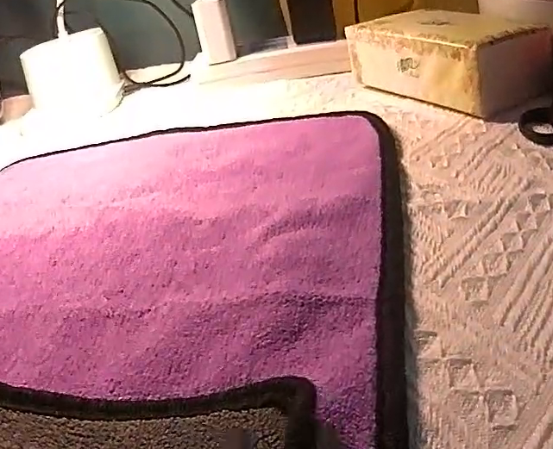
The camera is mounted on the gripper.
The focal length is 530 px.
Which sits closer to the camera, point (166, 419) or point (47, 90), in this frame?

point (166, 419)

what depth is point (267, 314) at
(in inches)

7 inches

How far does point (141, 277) lie from the point of view of this shot? (in inches)

9 inches

Estimate depth: point (63, 395). (in inches)

6 inches

depth of point (550, 208)
(in inches)

9 inches

What is the depth value of point (279, 95)? (in inches)

16 inches

how far is it point (63, 395) to point (279, 95)
(in inches)

12 inches

